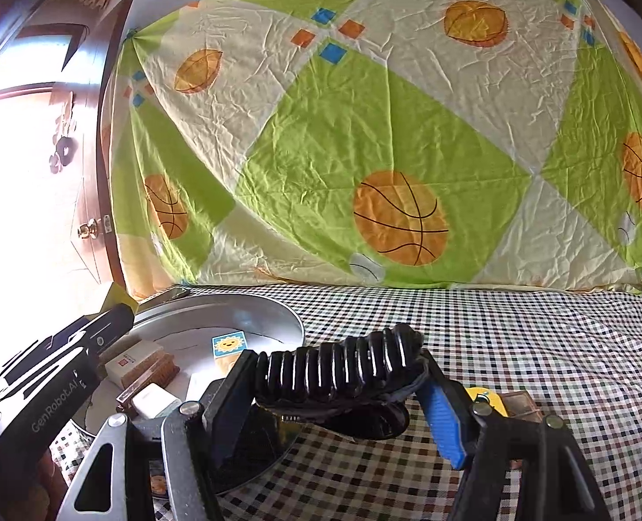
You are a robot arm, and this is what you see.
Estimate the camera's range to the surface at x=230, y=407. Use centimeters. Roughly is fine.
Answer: 8 cm
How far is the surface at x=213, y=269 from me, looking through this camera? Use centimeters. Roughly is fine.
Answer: 57 cm
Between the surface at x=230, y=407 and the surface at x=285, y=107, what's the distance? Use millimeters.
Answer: 468 mm
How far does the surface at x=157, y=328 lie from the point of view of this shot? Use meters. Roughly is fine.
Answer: 0.32 m
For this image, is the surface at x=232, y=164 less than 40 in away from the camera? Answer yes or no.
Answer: Yes
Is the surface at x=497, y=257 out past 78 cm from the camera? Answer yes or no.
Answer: No
